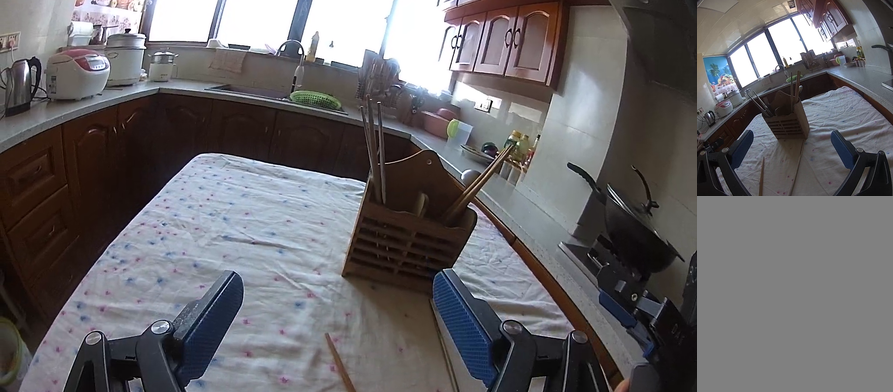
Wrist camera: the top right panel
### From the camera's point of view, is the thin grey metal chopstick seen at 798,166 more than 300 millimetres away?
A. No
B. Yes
A

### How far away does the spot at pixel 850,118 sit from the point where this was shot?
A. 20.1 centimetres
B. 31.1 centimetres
B

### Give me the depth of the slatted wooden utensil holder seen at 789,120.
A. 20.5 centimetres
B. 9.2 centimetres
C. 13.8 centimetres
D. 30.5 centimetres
D

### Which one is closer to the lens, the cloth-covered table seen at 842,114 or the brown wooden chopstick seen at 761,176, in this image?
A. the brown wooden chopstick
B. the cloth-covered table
A

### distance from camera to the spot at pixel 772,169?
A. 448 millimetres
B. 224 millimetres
B

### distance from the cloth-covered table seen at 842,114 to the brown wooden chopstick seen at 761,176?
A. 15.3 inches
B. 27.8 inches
A

